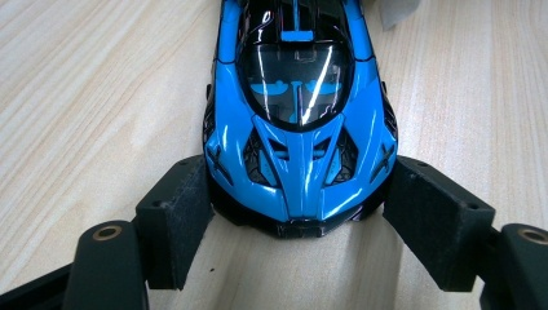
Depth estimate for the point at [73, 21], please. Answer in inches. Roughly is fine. Estimated at 6 in.
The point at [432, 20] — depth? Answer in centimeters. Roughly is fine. I'd estimate 15 cm.
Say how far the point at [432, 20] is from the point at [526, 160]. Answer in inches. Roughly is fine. That's roughly 3 in.
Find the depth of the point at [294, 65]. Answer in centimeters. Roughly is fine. 9 cm or so.
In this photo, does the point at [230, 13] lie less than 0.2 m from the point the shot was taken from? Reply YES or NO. YES
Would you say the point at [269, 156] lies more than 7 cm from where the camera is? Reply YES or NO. YES
